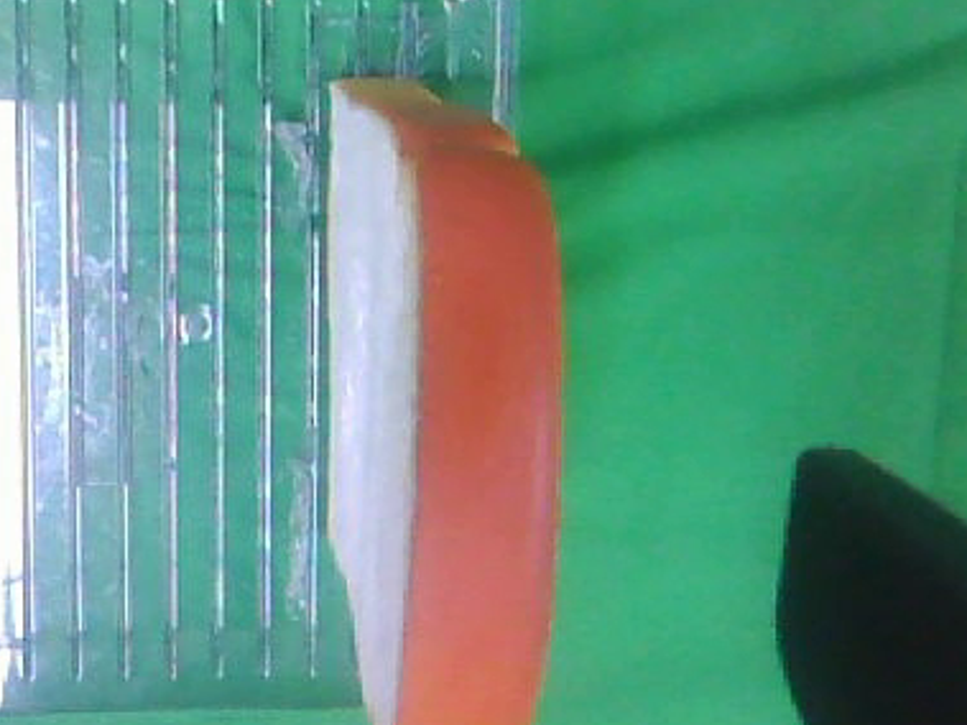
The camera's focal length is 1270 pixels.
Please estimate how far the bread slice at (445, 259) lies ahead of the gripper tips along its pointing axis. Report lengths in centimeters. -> 4.9 centimeters along the approach axis.
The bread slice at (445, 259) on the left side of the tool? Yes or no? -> No
